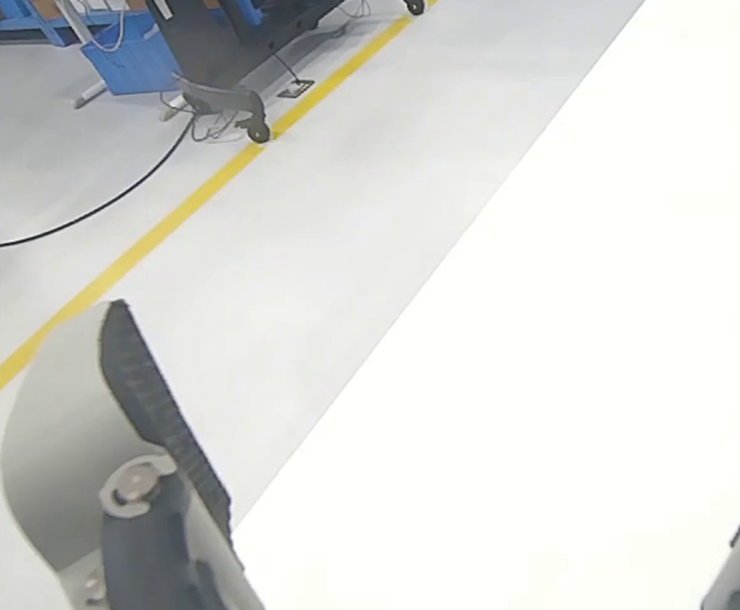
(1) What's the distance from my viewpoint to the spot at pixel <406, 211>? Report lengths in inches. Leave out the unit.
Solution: 63.5
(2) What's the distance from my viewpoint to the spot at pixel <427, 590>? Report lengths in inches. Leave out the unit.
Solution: 11.8
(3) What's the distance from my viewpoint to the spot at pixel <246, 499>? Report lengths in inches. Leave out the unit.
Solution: 45.6
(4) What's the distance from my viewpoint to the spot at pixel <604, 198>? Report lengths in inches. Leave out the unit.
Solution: 18.4
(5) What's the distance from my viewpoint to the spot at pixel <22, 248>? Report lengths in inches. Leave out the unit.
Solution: 87.4
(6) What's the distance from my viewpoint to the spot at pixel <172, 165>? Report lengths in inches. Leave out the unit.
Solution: 89.8
